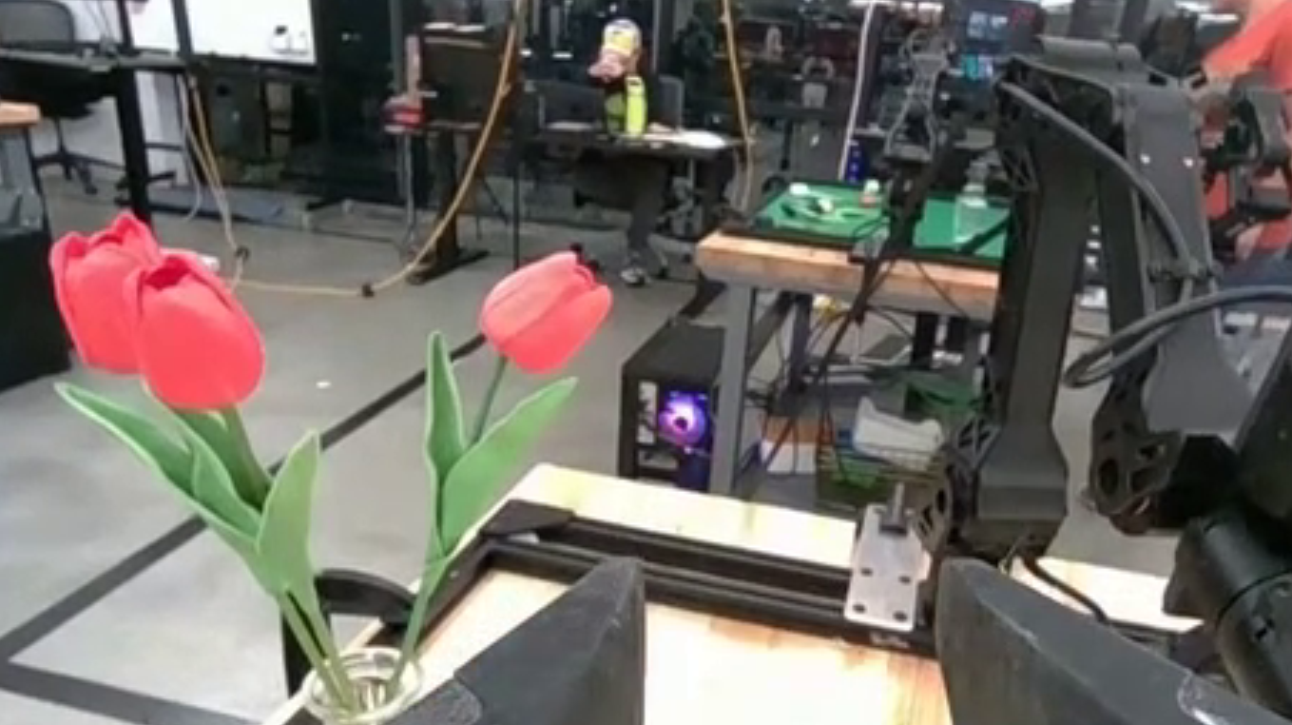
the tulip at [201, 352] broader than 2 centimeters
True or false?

True

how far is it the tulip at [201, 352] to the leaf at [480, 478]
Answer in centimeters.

11.7 centimeters

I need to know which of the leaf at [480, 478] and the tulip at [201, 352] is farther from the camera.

The leaf

